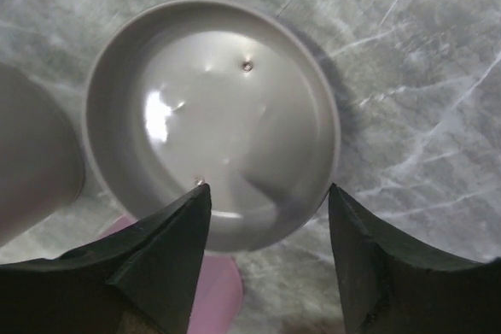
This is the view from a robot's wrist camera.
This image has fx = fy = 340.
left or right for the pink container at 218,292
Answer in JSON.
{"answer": "left"}
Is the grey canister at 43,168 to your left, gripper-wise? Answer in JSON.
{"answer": true}
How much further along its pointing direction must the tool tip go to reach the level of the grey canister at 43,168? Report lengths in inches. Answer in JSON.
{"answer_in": 1.2}
